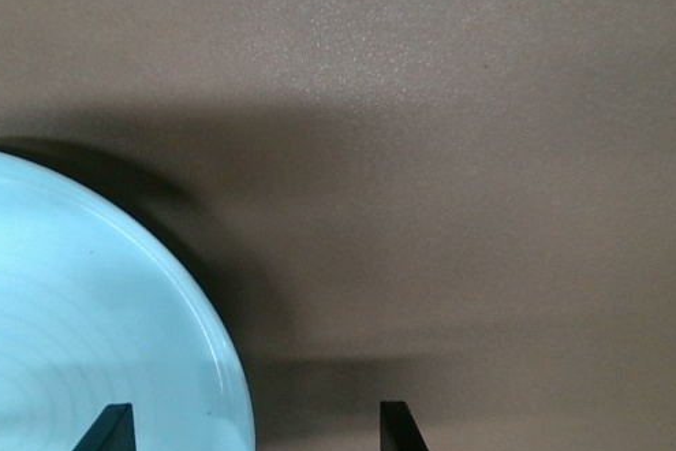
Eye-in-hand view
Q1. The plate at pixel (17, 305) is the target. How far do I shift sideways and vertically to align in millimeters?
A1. 78 millimeters to the left, 34 millimeters up

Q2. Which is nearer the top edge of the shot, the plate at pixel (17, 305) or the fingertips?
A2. the plate at pixel (17, 305)

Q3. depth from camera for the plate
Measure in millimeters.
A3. roughly 171 millimeters

